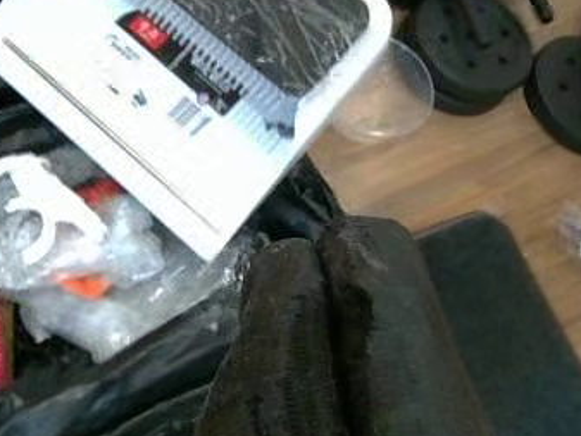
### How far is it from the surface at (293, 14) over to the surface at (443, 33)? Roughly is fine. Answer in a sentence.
The surface at (293, 14) and the surface at (443, 33) are 54 centimeters apart.

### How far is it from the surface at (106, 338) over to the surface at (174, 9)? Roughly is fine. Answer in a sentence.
The surface at (106, 338) and the surface at (174, 9) are 30 centimeters apart.

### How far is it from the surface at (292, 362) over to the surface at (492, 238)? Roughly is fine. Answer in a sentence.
The surface at (292, 362) and the surface at (492, 238) are 96 centimeters apart.

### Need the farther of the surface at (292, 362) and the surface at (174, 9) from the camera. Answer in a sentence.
Out of the surface at (292, 362) and the surface at (174, 9), the one further from the camera is the surface at (174, 9).

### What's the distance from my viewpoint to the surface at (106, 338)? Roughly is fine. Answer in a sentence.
The distance from the camera to the surface at (106, 338) is 63 centimeters.

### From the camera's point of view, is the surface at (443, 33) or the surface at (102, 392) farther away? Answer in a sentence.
Measured from the camera, the farther of the surface at (102, 392) and the surface at (443, 33) is the surface at (443, 33).

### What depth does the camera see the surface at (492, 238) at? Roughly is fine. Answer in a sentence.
The surface at (492, 238) lies at roughly 98 centimeters from the camera.

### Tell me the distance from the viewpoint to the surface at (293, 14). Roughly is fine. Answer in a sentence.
The surface at (293, 14) appears at a camera distance of 53 centimeters.

